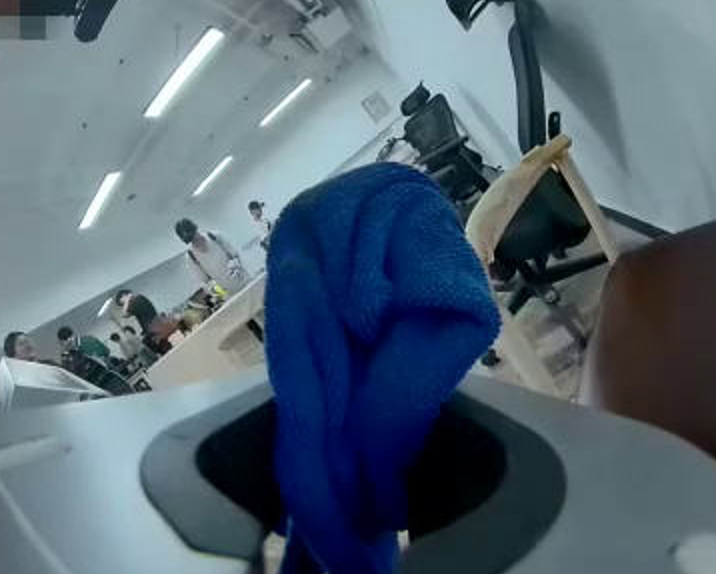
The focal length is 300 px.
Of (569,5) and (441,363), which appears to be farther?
(569,5)

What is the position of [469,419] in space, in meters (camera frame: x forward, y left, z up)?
(0.078, -0.029, -0.036)

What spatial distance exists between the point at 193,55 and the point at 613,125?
12.755 feet

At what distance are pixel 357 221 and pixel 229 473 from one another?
7.7cm

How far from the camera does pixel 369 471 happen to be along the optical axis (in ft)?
0.29

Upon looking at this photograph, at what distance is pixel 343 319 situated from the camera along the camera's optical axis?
0.276 feet

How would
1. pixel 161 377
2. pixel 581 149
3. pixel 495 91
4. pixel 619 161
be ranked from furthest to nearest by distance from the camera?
1. pixel 161 377
2. pixel 495 91
3. pixel 581 149
4. pixel 619 161

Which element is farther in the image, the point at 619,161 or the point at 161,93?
the point at 161,93

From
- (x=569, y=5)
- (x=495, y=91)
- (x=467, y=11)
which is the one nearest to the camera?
(x=569, y=5)

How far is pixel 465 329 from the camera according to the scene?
3.10 inches

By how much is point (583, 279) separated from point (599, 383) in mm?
932

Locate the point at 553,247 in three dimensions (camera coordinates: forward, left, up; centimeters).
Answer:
(77.2, -55.5, 9.5)

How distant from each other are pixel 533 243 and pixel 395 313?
2.794 ft

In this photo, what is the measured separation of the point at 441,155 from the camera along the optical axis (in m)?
1.23

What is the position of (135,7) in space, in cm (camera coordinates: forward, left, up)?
(176.7, 225.8, 261.1)

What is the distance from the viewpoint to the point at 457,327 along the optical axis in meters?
0.08

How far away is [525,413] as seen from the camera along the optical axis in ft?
0.25

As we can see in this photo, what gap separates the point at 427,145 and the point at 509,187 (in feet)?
6.60

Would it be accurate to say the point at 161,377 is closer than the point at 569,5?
No

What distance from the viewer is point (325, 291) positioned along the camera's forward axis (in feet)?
0.27

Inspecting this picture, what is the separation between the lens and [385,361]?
0.269 feet

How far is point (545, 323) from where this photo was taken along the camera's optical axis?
3.553 feet

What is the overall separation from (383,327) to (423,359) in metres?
0.01
